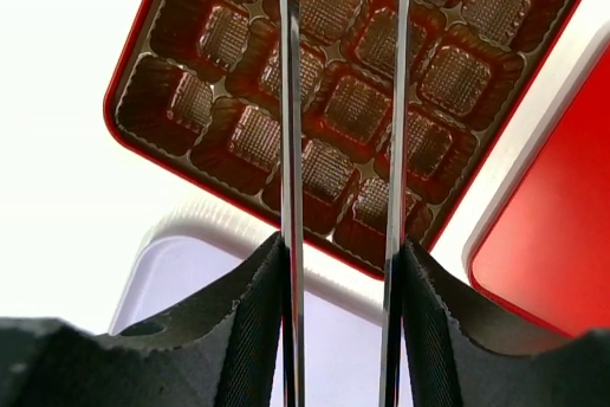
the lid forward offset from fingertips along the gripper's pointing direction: 76 millimetres
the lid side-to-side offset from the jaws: right: 160 millimetres
